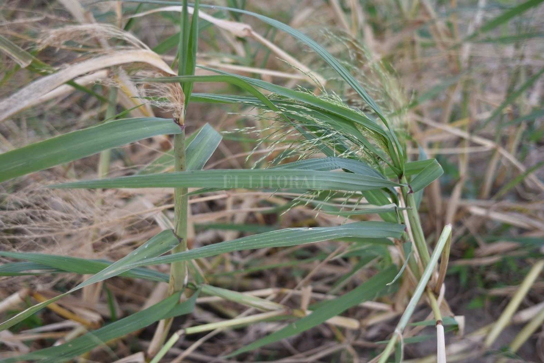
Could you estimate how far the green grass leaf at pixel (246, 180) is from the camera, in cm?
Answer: Depth: 41.9 centimetres.
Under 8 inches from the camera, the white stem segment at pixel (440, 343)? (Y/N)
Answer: N
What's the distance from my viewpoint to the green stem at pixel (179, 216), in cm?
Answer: That's 47.2 centimetres.
